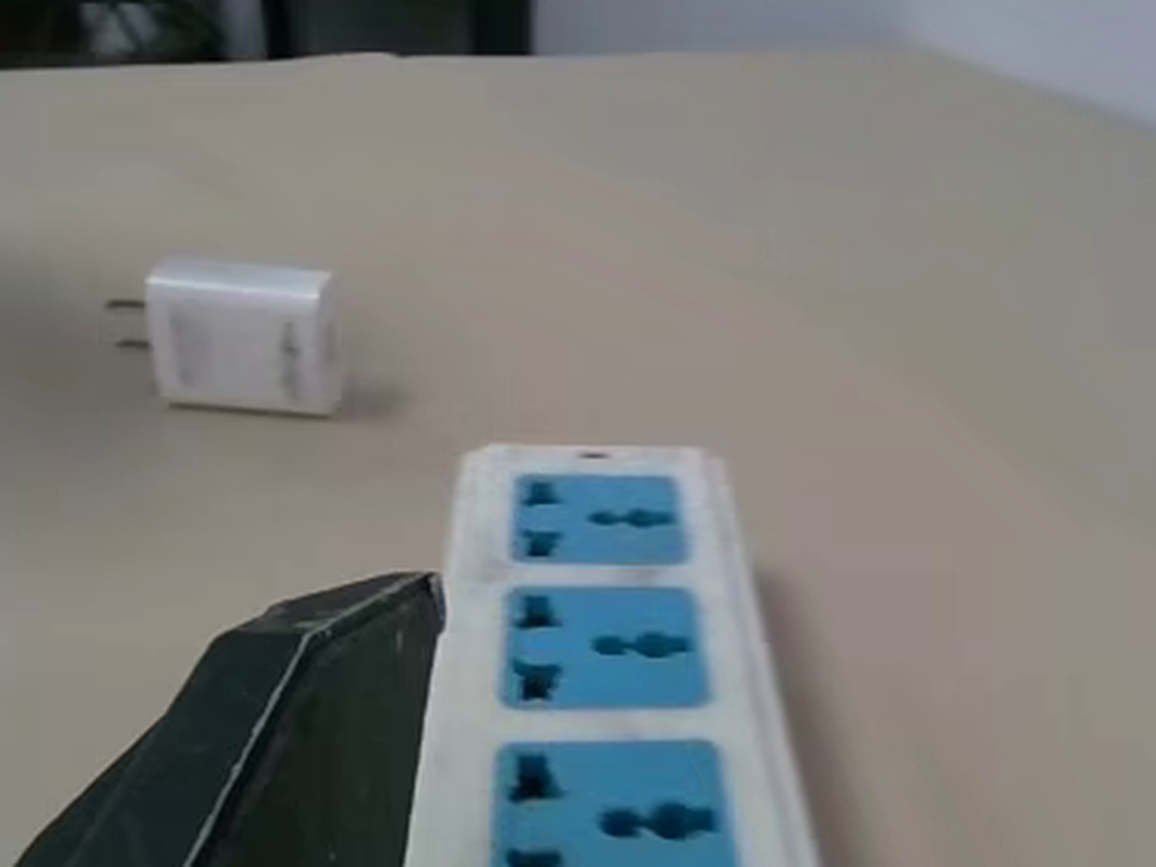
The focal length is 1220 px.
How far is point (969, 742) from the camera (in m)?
0.253
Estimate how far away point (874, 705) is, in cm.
26.1
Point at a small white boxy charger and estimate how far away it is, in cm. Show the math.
Location: (238, 333)
Opposite edges: (148, 328), (338, 344)
Size in pixels = √((338 - 148)² + (344 - 328)²) = 191 px
True size ≈ 5.0 cm
Depth = focal length · true size / size in pixels = 1220 · 5.0 / 191 = 31.9 cm
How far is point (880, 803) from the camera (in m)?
0.236
